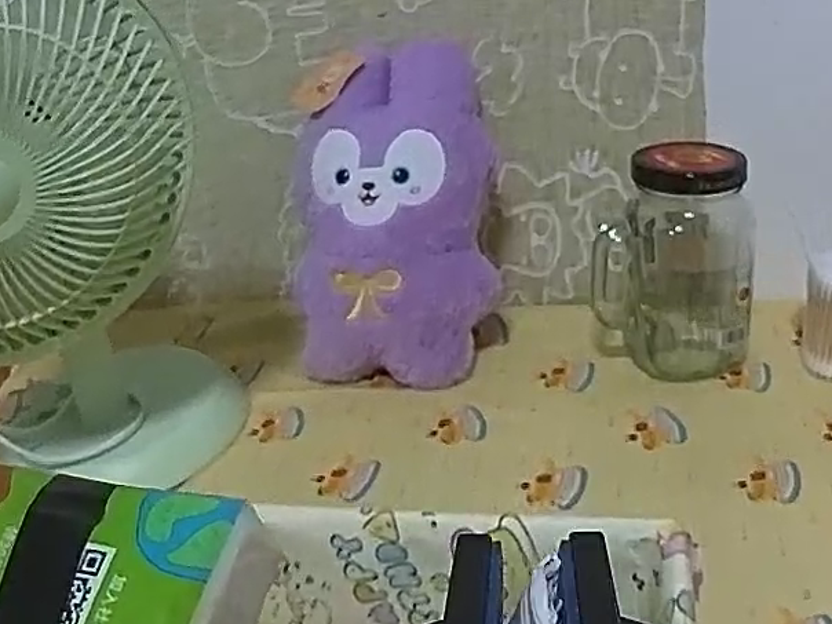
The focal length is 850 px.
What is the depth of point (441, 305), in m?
0.531
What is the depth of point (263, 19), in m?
0.552
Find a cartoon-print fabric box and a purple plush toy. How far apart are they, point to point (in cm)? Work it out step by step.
Cartoon-print fabric box: pixel (360, 580), depth ≈ 29.9 cm
Purple plush toy: pixel (397, 281), depth ≈ 52.3 cm
Gap in the image plane ≈ 12.7 cm
Depth gap = 52.3 - 29.9 = 22.4 cm
Distance = √(gap in the image plane² + depth gap²) = √(12.7² + 22.4²) = 25.7 cm
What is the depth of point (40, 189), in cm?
33.7
